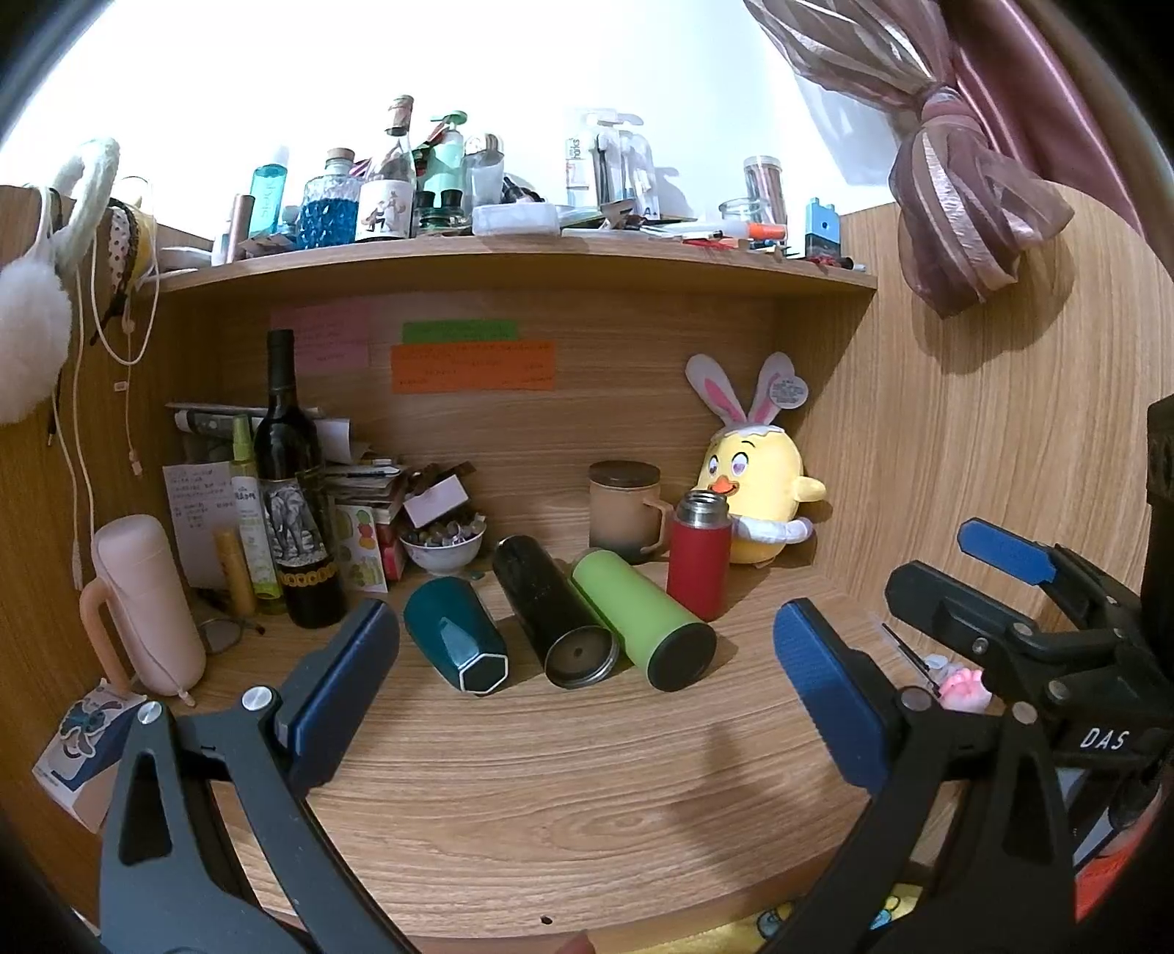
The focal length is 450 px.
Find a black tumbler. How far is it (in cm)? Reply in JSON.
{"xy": [577, 650], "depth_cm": 34.3}
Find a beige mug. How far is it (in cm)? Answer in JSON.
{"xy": [629, 514], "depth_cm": 53.5}
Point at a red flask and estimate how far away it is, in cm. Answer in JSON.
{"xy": [703, 528], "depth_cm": 40.4}
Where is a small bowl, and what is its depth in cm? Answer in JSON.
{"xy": [442, 561], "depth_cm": 49.4}
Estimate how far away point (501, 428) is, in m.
0.57
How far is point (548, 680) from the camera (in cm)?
35.2
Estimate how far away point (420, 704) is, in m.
0.31
